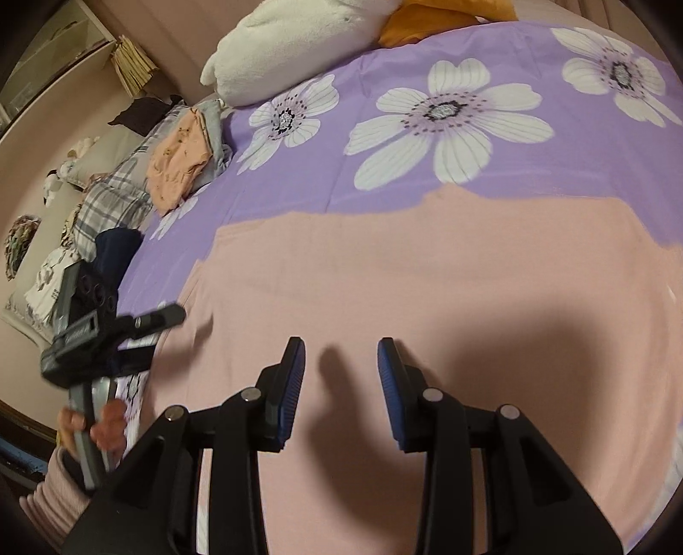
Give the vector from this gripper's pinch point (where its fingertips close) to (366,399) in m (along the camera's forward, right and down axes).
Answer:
(-0.005, 0.011, 0.025)

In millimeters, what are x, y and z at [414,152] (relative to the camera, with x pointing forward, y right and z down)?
(214, 65, -116)

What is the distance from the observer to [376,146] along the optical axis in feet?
0.813

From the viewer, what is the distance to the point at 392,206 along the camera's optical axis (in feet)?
0.624

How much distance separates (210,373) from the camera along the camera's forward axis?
0.186m

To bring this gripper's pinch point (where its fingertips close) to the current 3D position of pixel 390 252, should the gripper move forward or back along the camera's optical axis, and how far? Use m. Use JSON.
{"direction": "forward", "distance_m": 0.036}

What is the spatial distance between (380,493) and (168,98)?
5.815 feet

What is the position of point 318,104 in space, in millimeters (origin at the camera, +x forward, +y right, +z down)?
(368, -42, -294)

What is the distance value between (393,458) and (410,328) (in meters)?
0.068

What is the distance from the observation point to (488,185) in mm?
158

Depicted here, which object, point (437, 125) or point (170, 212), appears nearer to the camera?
point (437, 125)

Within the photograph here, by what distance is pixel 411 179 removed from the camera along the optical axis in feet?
0.646

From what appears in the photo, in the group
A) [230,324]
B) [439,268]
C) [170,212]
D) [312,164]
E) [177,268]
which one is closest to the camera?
[439,268]

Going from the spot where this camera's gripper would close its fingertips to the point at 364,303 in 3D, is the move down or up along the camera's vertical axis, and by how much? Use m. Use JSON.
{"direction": "up", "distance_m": 0.022}

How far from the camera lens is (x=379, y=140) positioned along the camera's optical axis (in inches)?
9.91

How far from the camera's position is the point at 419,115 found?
0.245 metres

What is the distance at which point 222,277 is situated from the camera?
23.7 centimetres

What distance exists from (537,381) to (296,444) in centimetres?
13.0

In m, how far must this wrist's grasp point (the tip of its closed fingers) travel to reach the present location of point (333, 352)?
0.020

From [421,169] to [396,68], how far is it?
9.10 inches

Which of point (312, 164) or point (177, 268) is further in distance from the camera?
point (177, 268)

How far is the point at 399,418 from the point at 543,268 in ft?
0.366

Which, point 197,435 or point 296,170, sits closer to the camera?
point 197,435

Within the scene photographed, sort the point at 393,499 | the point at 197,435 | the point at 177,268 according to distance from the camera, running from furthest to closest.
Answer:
the point at 177,268
the point at 393,499
the point at 197,435

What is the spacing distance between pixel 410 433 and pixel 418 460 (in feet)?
0.171

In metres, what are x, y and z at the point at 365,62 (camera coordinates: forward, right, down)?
(0.302, 0.034, -0.336)

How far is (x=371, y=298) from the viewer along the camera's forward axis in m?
0.154
